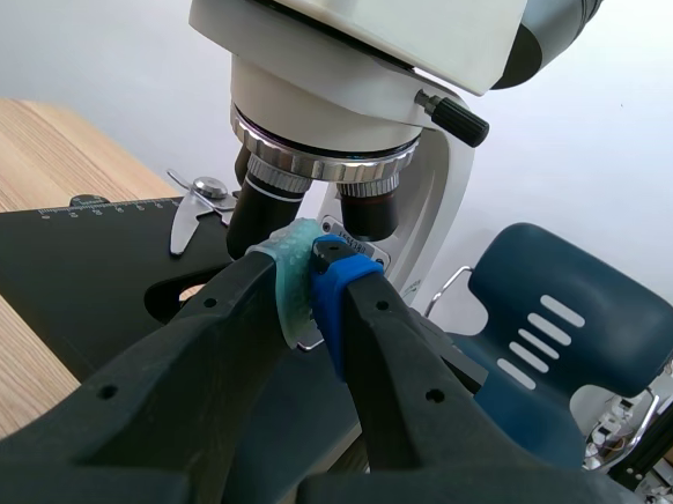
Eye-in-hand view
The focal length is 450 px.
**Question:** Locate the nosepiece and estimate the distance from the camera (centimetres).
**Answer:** (322, 157), 14.0 centimeters

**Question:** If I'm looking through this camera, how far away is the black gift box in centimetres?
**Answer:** not in view

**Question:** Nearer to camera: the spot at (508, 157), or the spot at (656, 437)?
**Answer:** the spot at (508, 157)

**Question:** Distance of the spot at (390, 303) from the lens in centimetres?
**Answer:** around 9.3 centimeters

